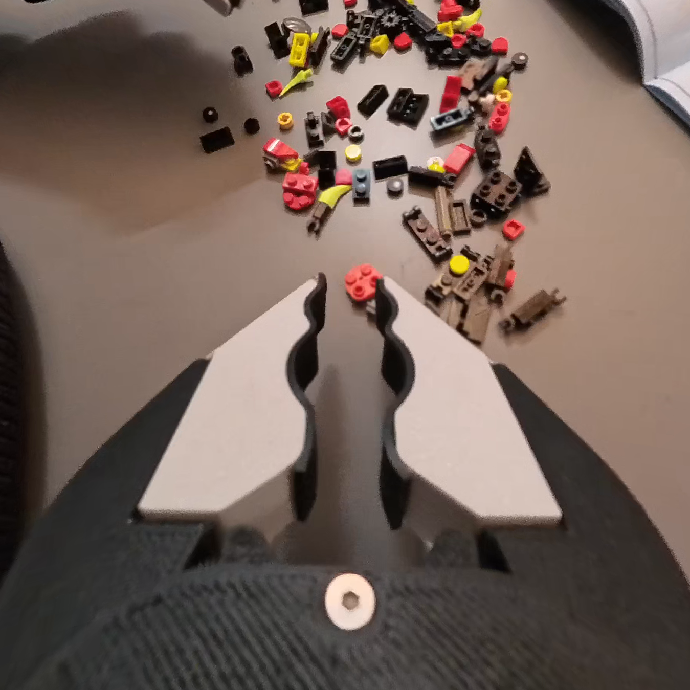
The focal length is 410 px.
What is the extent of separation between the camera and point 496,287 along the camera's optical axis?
169 millimetres

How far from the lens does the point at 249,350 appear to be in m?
0.098

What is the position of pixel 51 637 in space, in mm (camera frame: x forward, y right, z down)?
(53, -36, 35)

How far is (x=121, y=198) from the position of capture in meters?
0.210

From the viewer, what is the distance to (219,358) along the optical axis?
95 millimetres

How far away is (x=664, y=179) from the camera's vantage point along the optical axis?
17.5 centimetres

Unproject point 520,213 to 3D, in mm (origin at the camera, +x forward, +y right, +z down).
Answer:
(180, 79, -61)

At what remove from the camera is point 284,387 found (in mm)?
87

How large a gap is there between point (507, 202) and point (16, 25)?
325 mm

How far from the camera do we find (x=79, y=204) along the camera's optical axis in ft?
0.696

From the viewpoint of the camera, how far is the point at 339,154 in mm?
200

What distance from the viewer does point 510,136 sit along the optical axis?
0.190m

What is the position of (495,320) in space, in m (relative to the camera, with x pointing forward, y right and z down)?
(0.171, 0.063, -0.011)
